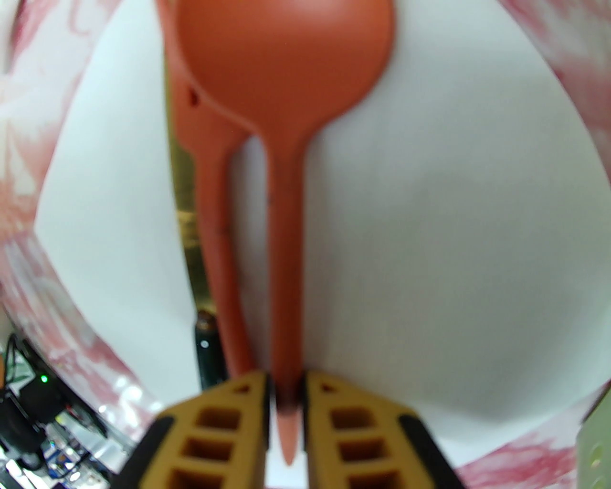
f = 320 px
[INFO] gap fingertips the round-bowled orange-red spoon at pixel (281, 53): 3.5 inches
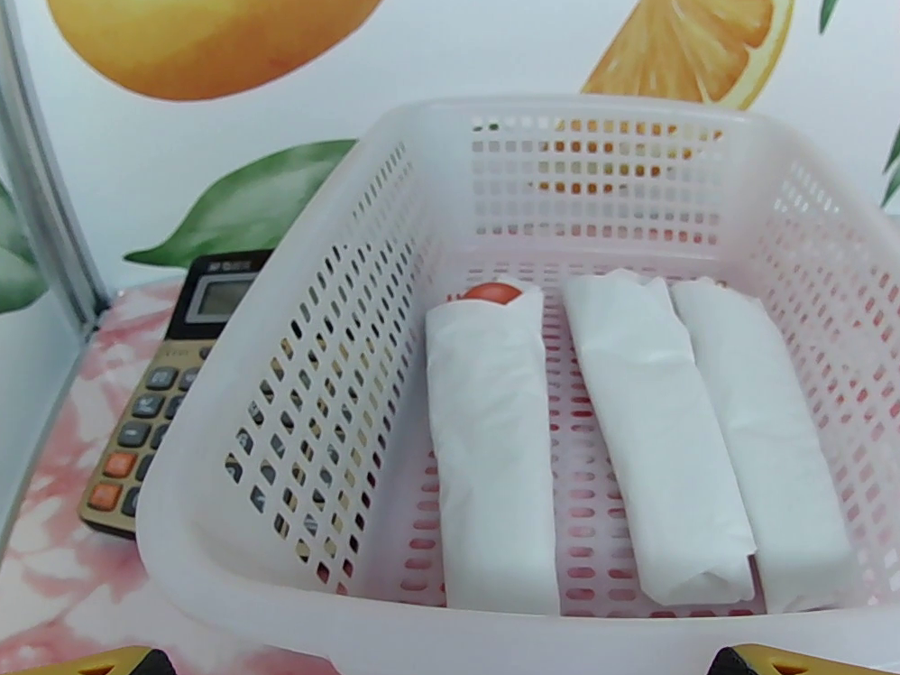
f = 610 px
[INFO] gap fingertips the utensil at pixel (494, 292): 9.3 inches
